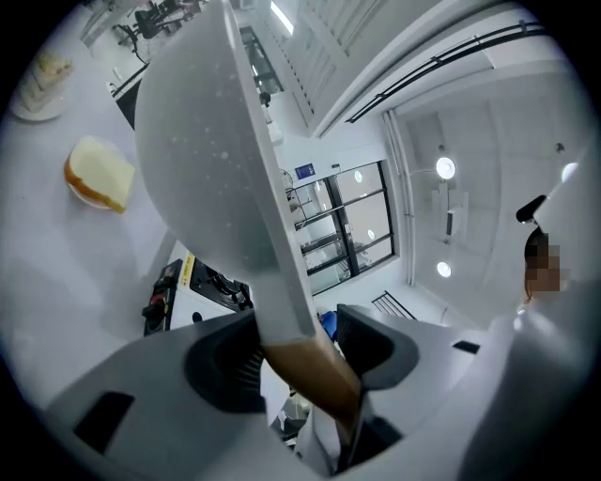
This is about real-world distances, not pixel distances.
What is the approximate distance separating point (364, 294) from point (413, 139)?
549.9 cm

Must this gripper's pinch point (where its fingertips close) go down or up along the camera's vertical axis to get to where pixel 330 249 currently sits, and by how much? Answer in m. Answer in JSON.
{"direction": "down", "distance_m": 0.268}

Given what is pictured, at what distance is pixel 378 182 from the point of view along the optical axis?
13.510 ft

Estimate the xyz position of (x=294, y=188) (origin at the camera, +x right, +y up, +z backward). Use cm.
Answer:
(-19.0, 124.1, -333.9)

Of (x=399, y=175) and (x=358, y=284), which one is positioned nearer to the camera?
(x=399, y=175)

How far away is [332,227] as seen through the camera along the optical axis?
4.180 meters

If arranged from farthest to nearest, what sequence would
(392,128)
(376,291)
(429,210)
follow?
(376,291) → (429,210) → (392,128)

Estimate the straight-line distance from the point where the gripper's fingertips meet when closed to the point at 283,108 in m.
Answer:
4.067

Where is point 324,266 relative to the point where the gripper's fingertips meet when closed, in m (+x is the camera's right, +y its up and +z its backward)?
(0.712, -0.826, -4.402)

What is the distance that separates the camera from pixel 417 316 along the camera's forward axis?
11.890 ft

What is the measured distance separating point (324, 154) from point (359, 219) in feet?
7.370

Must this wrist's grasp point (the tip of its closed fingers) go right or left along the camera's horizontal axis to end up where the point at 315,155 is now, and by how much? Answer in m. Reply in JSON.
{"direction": "right", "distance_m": 0.305}

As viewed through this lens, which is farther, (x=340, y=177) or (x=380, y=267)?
(x=380, y=267)

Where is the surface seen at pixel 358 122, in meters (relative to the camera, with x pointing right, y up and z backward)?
(1.513, 3.158, -3.050)

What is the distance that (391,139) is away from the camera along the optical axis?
3128 mm

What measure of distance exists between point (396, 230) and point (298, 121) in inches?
179.51

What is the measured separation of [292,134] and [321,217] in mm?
2278

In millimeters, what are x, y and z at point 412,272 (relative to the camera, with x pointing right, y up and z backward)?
(4241, -1297, -4575)

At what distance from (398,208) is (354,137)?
2.579 metres

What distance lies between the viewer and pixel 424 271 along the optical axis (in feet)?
14.109

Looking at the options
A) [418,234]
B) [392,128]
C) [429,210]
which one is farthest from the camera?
[418,234]

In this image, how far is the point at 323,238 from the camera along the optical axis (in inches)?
165.98

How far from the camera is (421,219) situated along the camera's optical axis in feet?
12.682

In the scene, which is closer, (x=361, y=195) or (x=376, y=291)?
(x=361, y=195)

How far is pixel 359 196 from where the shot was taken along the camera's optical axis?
409.6 centimetres

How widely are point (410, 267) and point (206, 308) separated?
20.441ft

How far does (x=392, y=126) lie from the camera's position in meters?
2.873
